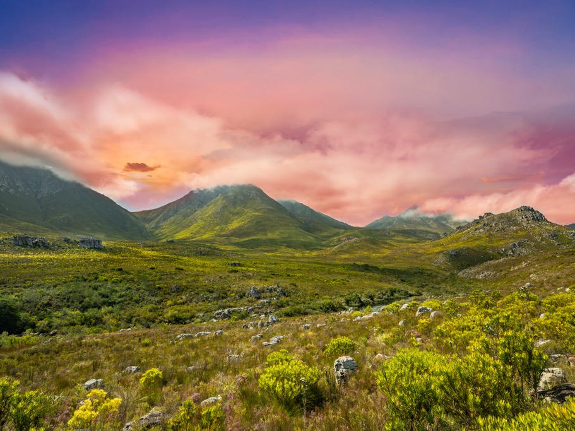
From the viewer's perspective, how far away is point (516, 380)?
14.5 ft

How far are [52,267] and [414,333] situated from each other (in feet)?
212

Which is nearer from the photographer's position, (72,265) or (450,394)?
(450,394)

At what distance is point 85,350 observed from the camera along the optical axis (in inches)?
545

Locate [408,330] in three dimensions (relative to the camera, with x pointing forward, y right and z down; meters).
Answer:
(13.05, 6.32, 6.20)

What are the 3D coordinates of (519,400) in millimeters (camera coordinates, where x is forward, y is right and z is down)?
(4060, 3740, 3020)

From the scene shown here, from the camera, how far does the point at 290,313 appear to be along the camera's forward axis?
31616 mm

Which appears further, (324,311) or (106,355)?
(324,311)

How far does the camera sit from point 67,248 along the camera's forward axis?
74.2 m

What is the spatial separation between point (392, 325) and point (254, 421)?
41.2ft

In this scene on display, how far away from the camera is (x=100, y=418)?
19.1ft

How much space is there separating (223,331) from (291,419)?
1486 centimetres

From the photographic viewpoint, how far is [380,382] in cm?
471

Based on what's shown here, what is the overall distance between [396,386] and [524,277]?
2557 inches

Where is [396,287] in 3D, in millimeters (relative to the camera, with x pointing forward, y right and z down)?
(58672, 25586, 17505)

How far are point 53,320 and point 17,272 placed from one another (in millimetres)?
28917

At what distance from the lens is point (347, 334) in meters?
14.1

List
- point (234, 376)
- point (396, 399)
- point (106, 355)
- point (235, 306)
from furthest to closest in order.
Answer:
point (235, 306) > point (106, 355) > point (234, 376) > point (396, 399)

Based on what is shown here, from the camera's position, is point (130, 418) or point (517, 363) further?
point (130, 418)

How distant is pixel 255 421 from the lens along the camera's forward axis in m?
5.14

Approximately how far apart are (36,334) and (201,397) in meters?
23.7

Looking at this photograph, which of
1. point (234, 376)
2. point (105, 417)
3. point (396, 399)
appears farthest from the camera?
point (234, 376)

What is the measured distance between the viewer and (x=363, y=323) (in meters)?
17.4
